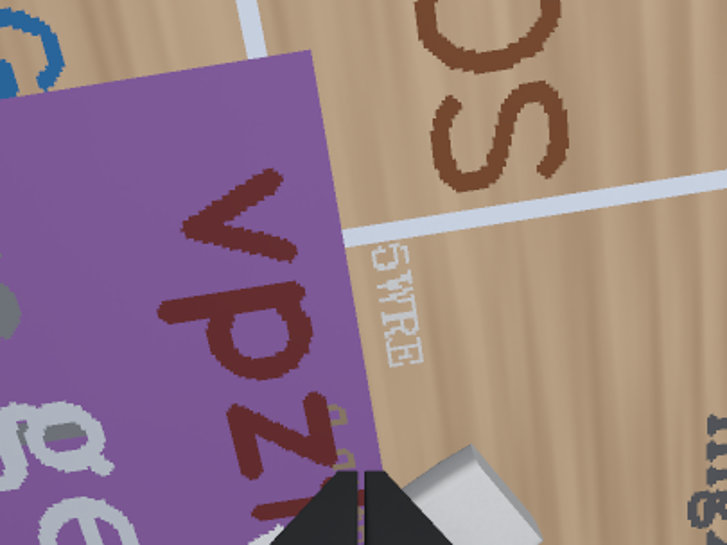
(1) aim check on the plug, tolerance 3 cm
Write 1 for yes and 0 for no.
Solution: 1
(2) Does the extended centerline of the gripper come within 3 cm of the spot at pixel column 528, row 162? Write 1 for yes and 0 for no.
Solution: 0
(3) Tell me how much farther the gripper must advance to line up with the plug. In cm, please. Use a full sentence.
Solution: The gripper's remaining advance to be level with the plug is 0.9 cm.
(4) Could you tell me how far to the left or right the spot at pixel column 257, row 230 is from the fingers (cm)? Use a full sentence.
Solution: Seen from the wrist camera, the spot at pixel column 257, row 230 is offset from the fingertips by 1.5 cm left.
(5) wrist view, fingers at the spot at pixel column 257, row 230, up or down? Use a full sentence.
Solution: The gripper, to aim squarely at the spot at pixel column 257, row 230, must move in the image up.
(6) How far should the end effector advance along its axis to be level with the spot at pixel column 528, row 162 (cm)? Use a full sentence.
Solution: In the pointing direction, the distance still to close between the jaws and the spot at pixel column 528, row 162 is 1.6 cm.
